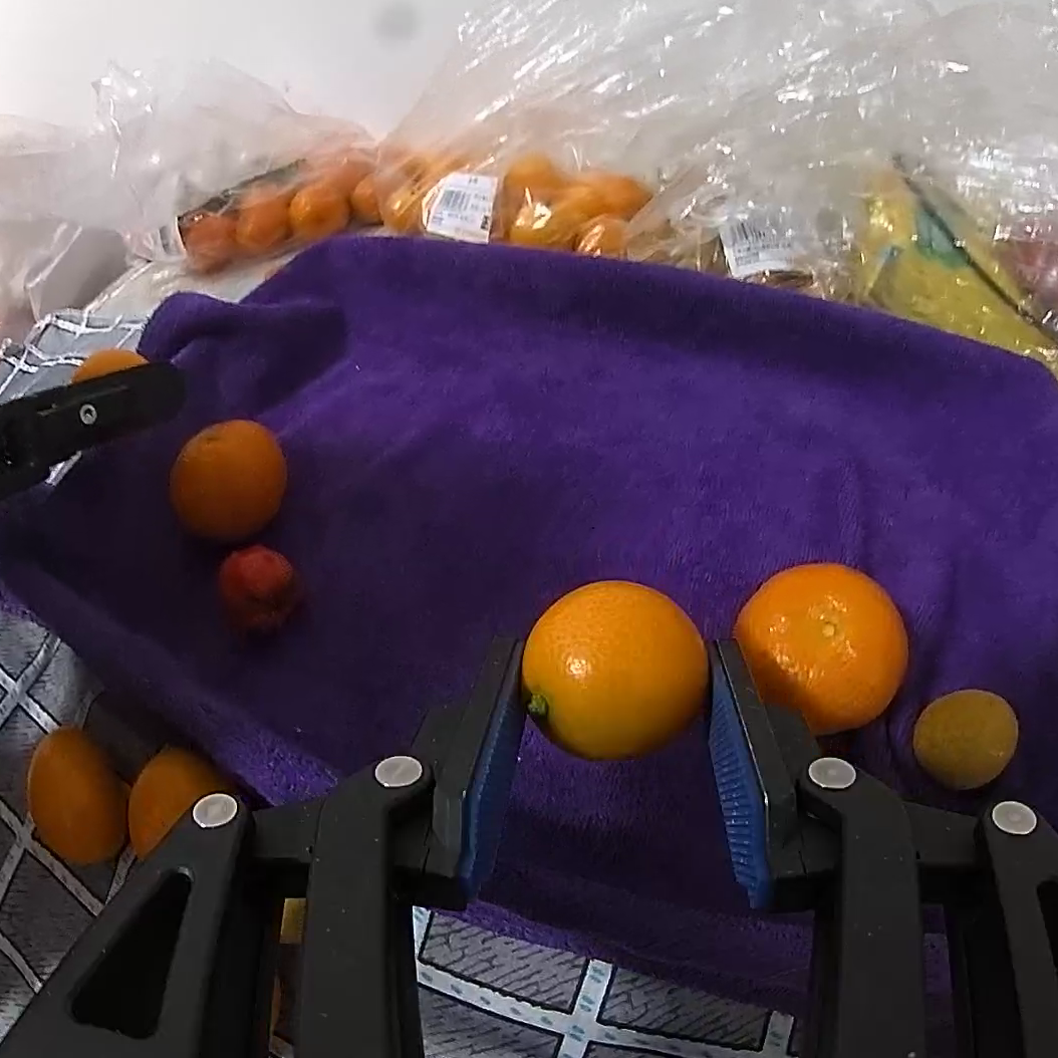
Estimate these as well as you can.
Rotate this picture by 180°. Which side is the small yellowish fruit located at (965, 738) on relative to the orange located at (616, 670), left or right?
Left
To tow the small yellowish fruit located at (965, 738) further from the centre of the photo, which side of it should the rope be tied to, right or left?
Right
The arm must reach the red fruit located at (258, 588), starting from the orange located at (616, 670); which direction across the image is that, left or right?
Left
If the frame stays fixed, which way must the picture move to put the red fruit located at (258, 588) in the centre, right or left?
Right
